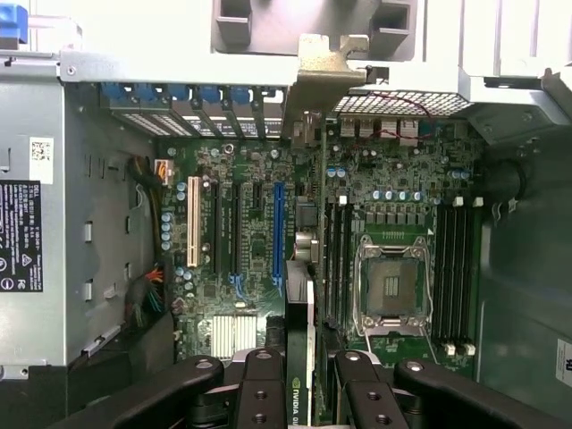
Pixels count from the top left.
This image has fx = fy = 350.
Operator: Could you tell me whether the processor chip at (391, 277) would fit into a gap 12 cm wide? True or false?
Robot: True.
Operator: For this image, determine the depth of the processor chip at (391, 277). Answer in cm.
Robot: Around 35.4 cm.
